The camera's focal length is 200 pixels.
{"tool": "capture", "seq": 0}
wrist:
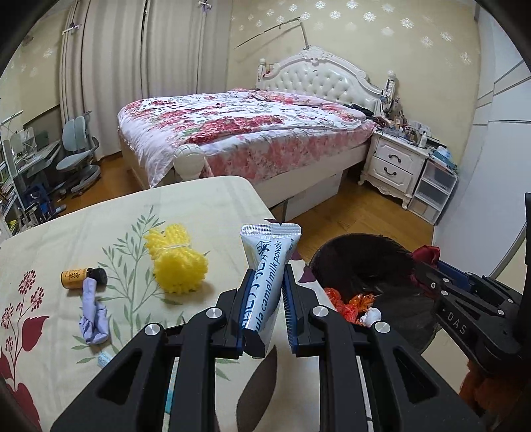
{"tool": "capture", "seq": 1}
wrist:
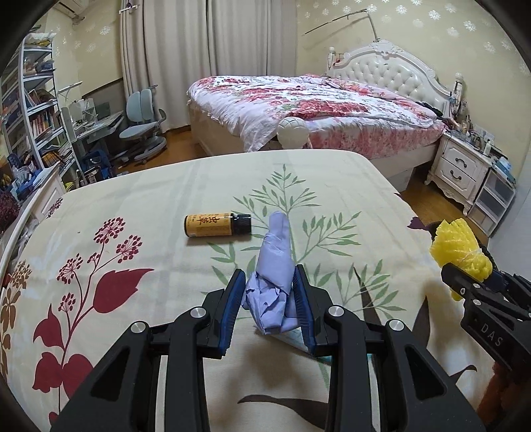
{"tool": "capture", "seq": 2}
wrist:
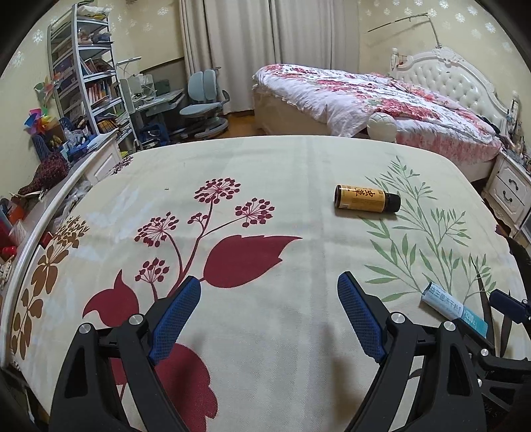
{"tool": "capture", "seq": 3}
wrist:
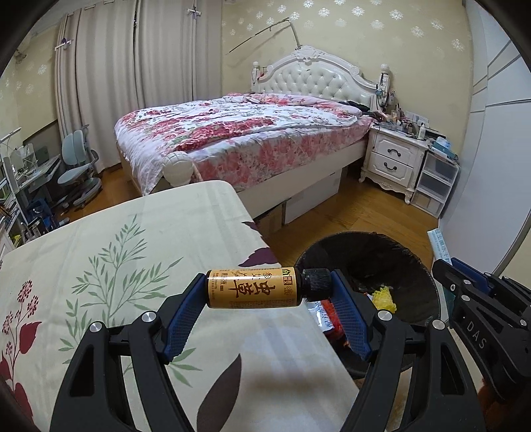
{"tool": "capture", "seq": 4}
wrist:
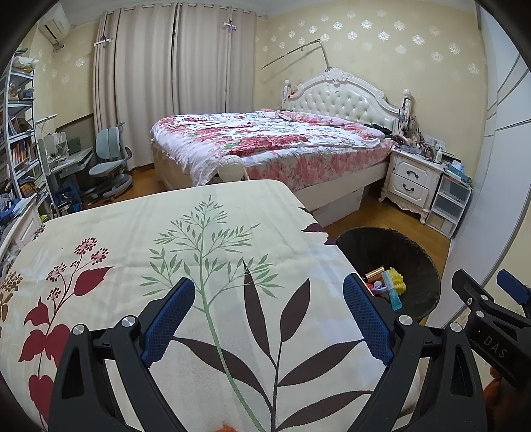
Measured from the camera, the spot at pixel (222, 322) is 0.6 ft away.
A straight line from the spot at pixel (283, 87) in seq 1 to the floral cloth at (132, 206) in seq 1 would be 3.9 ft long.
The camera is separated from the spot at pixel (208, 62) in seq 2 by 6.2 ft.
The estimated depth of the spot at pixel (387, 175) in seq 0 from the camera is 5.0 ft.
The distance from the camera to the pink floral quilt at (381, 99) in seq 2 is 1.8 ft.
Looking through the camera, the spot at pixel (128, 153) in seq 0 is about 4.7 ft away.
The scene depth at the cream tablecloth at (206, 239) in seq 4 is 1.0 ft.
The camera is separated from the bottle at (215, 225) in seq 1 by 0.7 ft.
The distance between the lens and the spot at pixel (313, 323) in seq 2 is 0.4 ft.
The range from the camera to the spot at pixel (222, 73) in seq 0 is 8.2 ft.
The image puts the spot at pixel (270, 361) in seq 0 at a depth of 0.5 ft.
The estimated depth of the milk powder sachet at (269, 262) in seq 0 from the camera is 0.4 ft.
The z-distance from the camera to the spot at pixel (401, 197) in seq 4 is 5.2 ft.
